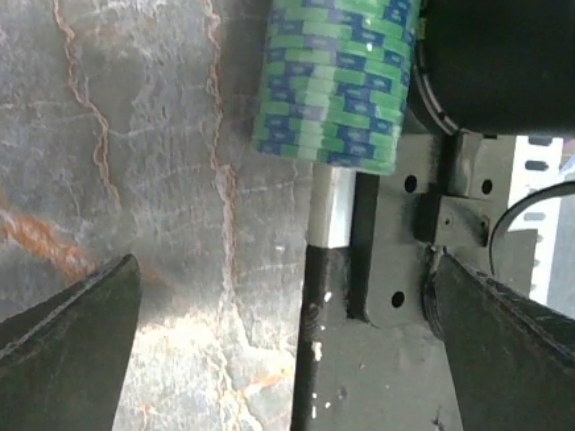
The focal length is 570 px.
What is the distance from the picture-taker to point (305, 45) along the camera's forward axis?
0.14 meters

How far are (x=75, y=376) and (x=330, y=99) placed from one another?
82 mm

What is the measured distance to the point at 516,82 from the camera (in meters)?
0.15

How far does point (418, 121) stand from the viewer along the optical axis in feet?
0.62

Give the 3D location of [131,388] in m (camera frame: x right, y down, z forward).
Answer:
(-0.043, 0.048, 0.160)

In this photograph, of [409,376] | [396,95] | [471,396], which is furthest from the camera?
[409,376]

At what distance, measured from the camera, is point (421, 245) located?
7.91 inches

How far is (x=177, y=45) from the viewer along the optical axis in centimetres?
15.1

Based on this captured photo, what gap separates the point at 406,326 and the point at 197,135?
0.362 feet

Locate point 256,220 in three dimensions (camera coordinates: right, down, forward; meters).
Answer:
(-0.009, 0.001, 0.173)

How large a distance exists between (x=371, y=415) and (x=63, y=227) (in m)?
0.13

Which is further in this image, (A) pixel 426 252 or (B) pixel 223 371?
(A) pixel 426 252

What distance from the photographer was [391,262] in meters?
0.20

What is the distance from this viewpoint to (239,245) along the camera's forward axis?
17.2 centimetres

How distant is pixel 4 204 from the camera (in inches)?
5.31

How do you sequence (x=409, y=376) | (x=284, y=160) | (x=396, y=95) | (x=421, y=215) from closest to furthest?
(x=396, y=95) → (x=284, y=160) → (x=421, y=215) → (x=409, y=376)

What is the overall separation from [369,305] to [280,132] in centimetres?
7.8

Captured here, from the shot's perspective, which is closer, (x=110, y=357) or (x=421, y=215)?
(x=110, y=357)

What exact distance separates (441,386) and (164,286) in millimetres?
127

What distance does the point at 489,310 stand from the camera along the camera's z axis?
0.357 ft

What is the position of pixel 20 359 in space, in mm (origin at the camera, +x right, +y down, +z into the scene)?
(-40, 21, 85)

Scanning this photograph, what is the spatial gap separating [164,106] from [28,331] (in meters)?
0.08

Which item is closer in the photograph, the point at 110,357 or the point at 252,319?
the point at 110,357
